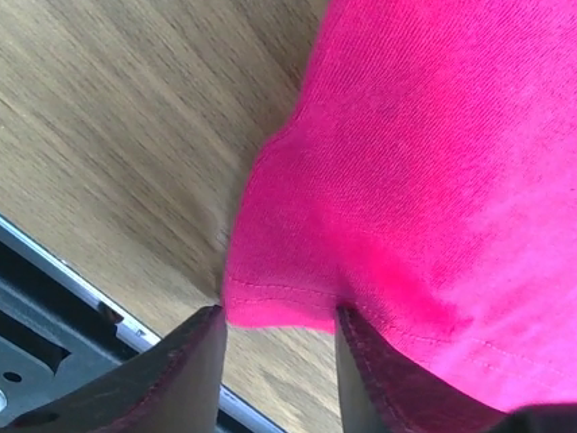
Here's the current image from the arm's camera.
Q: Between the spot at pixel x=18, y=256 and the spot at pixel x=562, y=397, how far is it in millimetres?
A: 185 millimetres
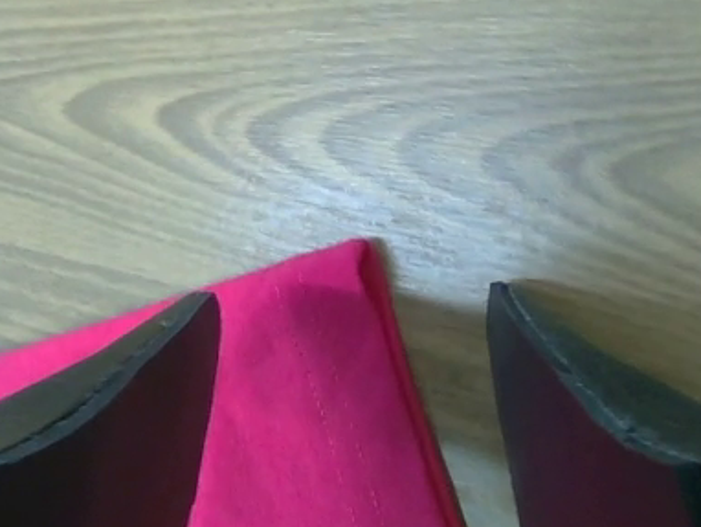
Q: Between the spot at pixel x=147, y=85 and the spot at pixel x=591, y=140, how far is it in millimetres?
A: 118 millimetres
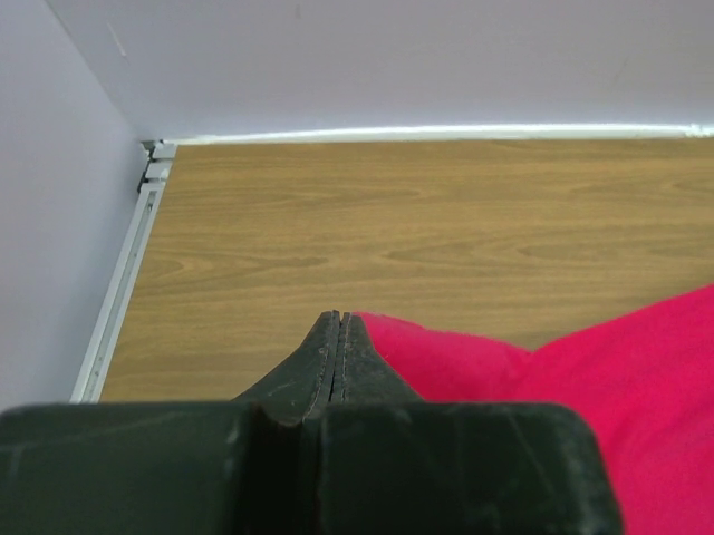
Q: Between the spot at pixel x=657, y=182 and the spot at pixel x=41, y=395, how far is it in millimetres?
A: 594 millimetres
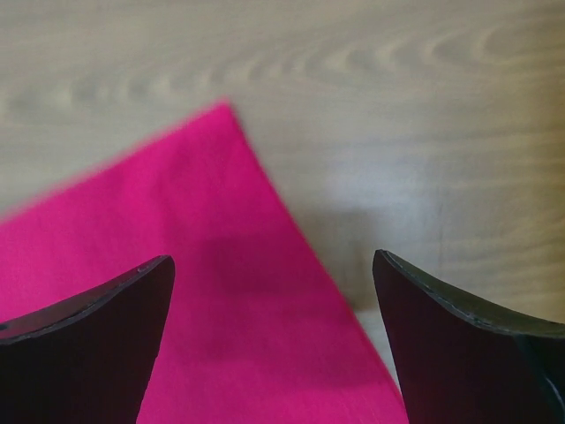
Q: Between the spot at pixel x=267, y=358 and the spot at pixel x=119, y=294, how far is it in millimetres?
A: 98 millimetres
